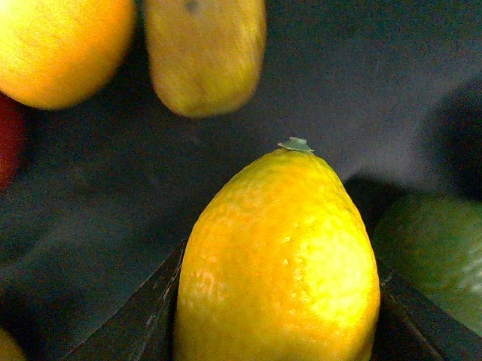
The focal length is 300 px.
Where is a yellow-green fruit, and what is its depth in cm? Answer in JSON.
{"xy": [204, 53], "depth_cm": 12.5}
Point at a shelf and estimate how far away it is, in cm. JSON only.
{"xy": [361, 75], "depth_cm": 15.8}
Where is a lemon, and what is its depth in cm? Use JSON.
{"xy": [279, 263], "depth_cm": 6.5}
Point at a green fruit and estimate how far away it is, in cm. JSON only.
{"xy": [437, 256], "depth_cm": 10.6}
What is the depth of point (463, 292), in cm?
9.9
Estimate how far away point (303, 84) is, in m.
0.161
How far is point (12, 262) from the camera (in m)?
0.181
